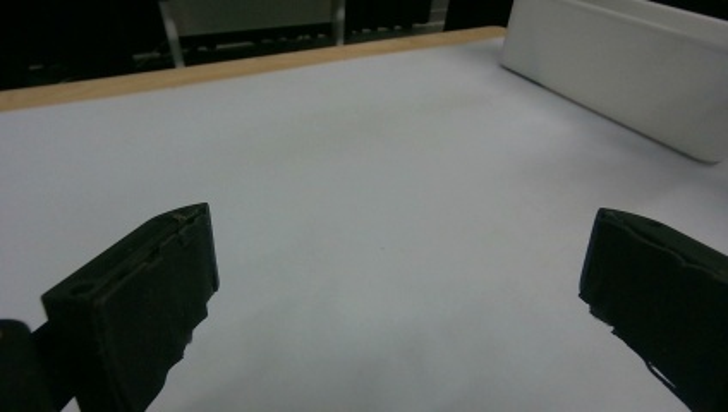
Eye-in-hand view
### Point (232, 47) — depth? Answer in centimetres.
195.9 cm

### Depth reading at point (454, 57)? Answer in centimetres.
49.5 cm

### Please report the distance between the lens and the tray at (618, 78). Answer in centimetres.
36.8 cm

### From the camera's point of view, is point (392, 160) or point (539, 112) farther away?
point (539, 112)

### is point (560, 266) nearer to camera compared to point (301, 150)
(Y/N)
Y

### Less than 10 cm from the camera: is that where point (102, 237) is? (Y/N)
N

